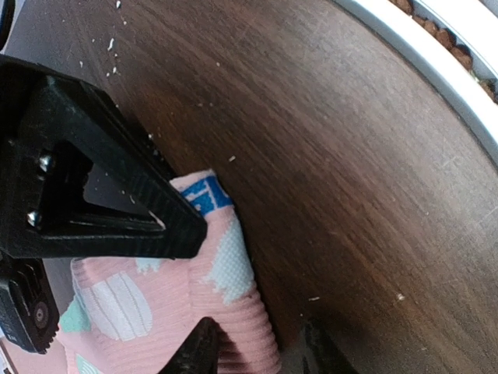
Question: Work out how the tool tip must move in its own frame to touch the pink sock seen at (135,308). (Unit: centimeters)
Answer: Left by 6.8 centimeters, down by 2.2 centimeters, forward by 2.5 centimeters

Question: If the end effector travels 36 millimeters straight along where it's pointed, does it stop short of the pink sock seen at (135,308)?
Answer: No

